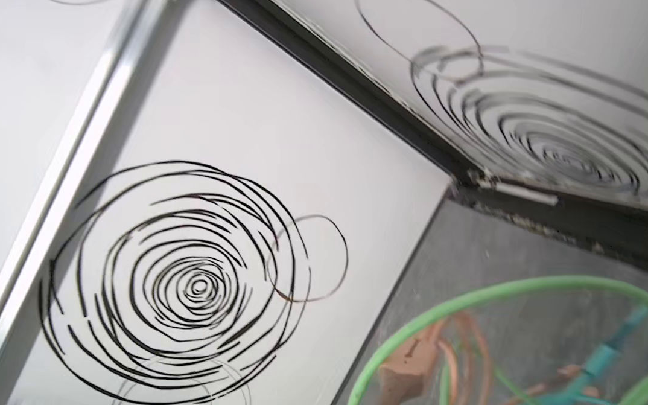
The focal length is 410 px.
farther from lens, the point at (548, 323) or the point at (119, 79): the point at (119, 79)
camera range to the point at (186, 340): 0.554 meters
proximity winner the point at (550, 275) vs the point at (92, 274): the point at (550, 275)
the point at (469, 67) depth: 0.324 meters
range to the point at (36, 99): 0.458 meters
